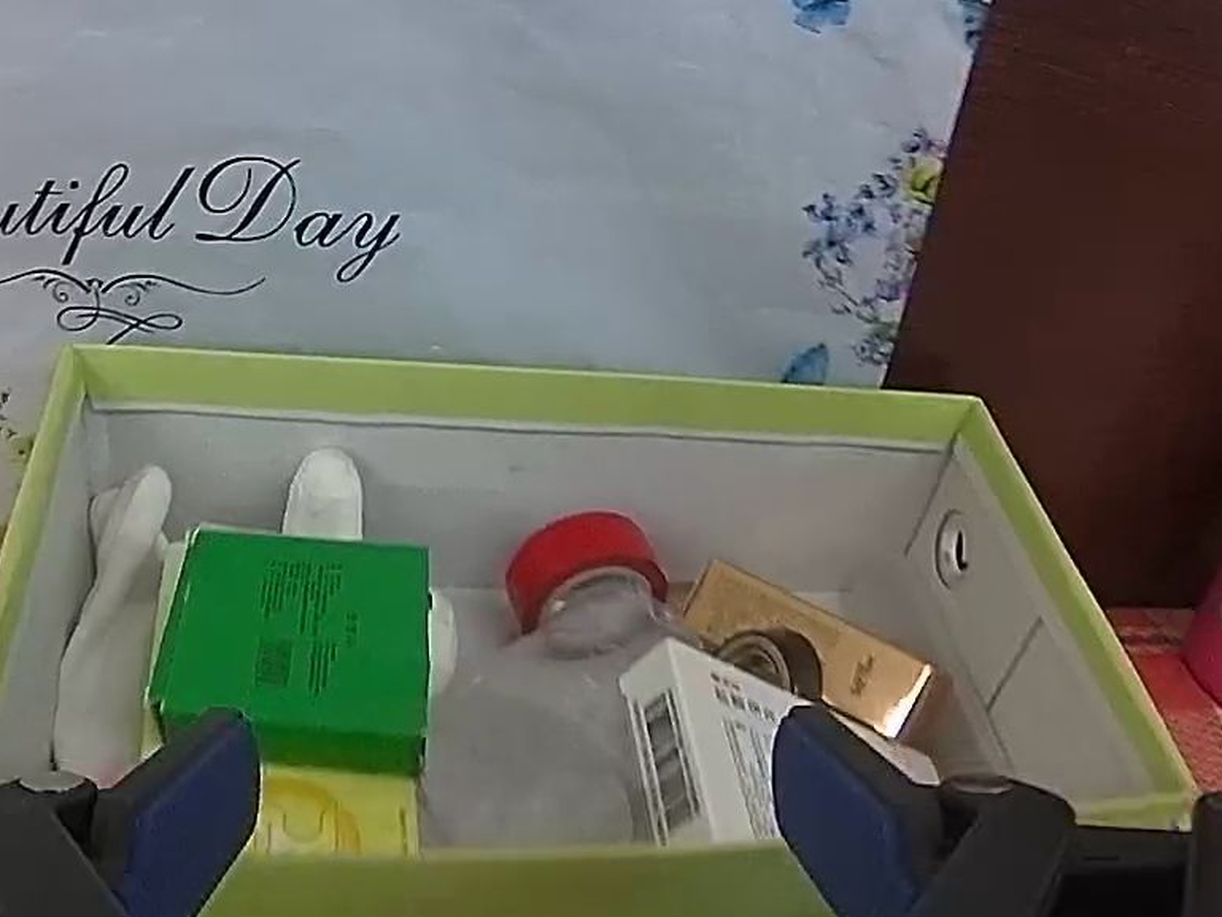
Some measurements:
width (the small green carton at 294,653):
6.5 cm
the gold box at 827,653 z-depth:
33.0 cm
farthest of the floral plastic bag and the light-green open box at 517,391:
The light-green open box
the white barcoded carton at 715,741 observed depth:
26.4 cm
